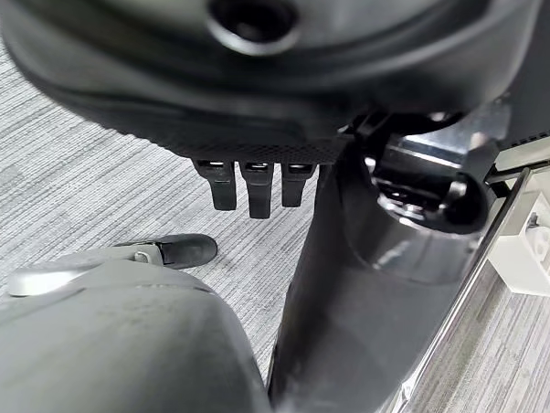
What depth does the camera see the spot at 397,361 at in meters? Just the number.

0.083

How much deeper does the spot at 468,344 sit in the image than the spot at 498,135 in meters? Just the number.

0.725

Does the spot at 82,59 lie farther from the camera than the spot at 3,274? (Y/N)

N

Is distance camera to the spot at 82,209 smaller than 1.1 metres? (Y/N)

Y

How far back from the lens is the spot at 54,239 in meters? Just the number.

0.541

